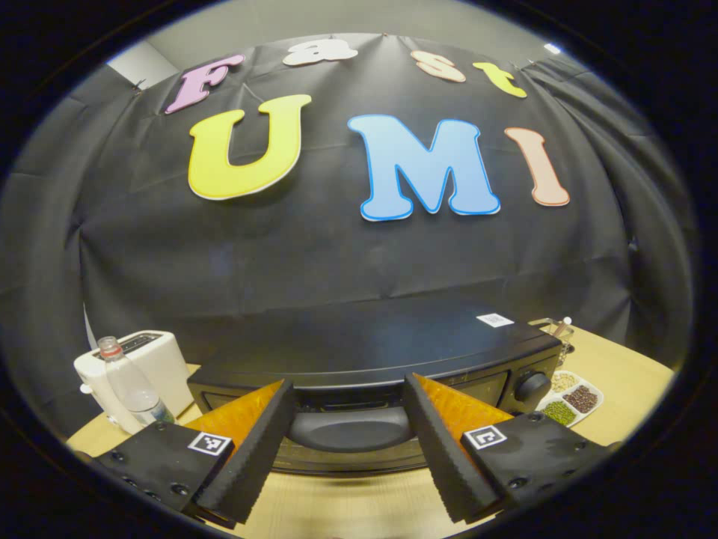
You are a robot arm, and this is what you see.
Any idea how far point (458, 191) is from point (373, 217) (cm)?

22.6 centimetres.

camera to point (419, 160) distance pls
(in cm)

51.5 centimetres.

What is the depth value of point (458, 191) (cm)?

51.7 centimetres.

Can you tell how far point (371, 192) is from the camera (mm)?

514 millimetres.

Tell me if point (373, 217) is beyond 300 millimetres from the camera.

Yes.

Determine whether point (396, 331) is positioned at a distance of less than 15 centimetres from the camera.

No.

